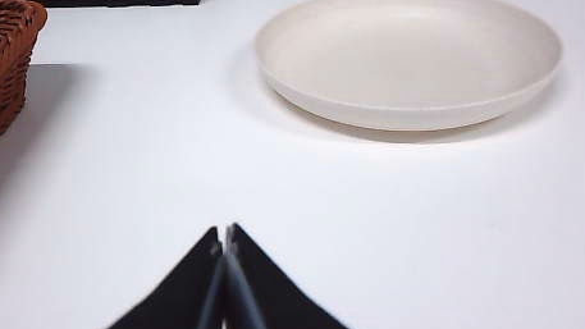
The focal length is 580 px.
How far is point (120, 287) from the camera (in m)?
0.27
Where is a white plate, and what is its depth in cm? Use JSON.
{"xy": [407, 58], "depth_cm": 42.2}
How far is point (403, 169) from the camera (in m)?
0.32
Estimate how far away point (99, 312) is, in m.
0.26
